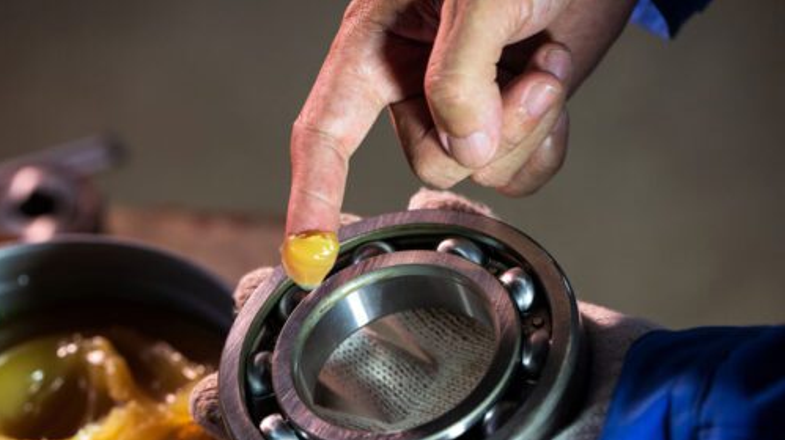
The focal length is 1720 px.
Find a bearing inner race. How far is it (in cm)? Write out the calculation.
Pixel: (395, 354)
Edge pixels: (279, 398), (515, 310)
Size in the image = √((515 - 279)² + (398 - 310)²) = 252 px
True size ≈ 9.8 cm
Depth = focal length · true size / size in the image = 1720 · 9.8 / 252 = 66.9 cm
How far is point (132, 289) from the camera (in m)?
0.79
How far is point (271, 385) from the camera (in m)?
0.65
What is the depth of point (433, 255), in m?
0.65
